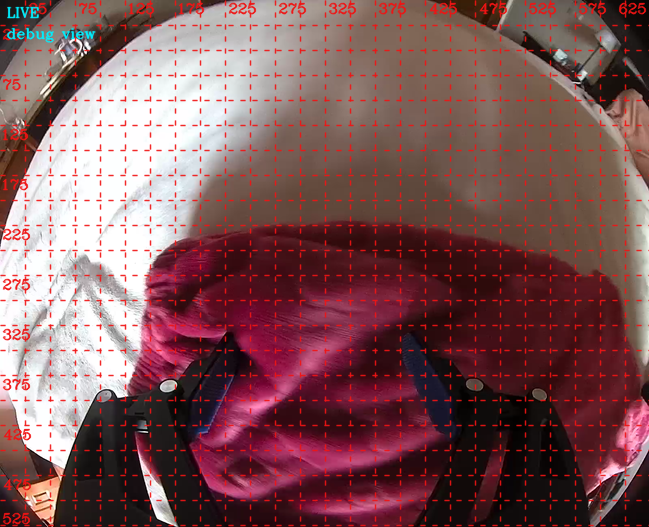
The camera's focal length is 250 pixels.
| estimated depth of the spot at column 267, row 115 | 19.0 cm |
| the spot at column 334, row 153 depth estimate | 18.9 cm |
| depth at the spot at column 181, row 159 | 19.1 cm |
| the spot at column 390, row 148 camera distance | 18.7 cm |
